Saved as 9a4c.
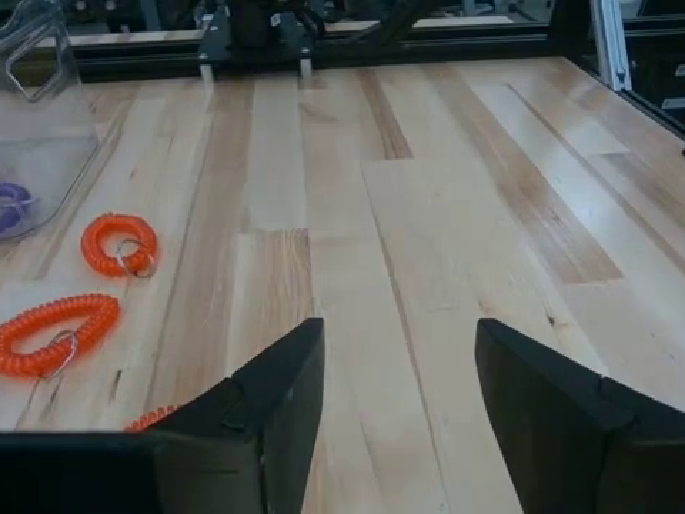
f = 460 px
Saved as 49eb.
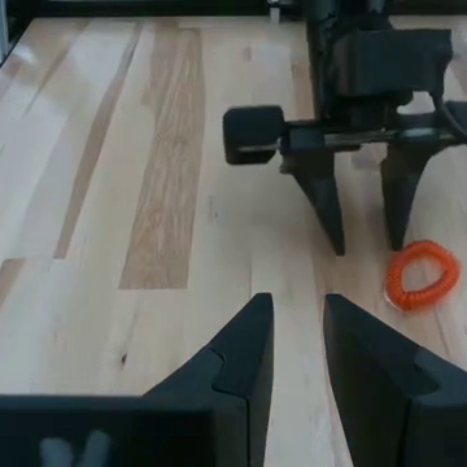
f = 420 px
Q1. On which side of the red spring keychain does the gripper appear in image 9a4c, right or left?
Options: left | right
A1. right

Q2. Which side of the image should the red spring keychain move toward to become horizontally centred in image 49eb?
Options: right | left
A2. left

